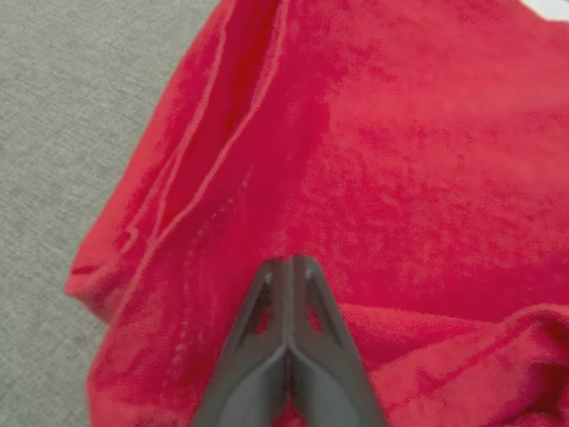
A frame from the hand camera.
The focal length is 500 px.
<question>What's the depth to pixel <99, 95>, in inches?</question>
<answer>7.6</answer>
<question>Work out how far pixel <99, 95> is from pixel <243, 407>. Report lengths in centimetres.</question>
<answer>15.8</answer>
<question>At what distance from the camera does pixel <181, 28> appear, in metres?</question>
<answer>0.219</answer>
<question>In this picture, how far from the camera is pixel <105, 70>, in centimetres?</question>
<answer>20.2</answer>
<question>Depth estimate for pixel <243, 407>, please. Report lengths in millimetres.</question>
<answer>68</answer>
